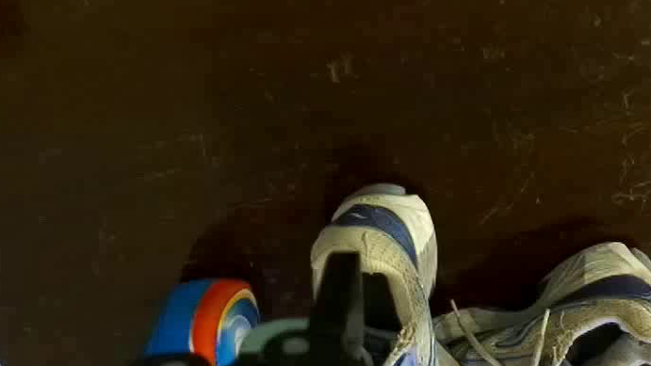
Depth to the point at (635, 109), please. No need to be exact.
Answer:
53 centimetres
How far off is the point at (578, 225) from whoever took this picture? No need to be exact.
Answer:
58 centimetres
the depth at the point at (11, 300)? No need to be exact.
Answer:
63 centimetres
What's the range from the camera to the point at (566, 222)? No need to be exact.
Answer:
57 centimetres
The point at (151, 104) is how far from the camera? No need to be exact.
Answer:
56 centimetres
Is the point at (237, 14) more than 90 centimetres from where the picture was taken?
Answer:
no
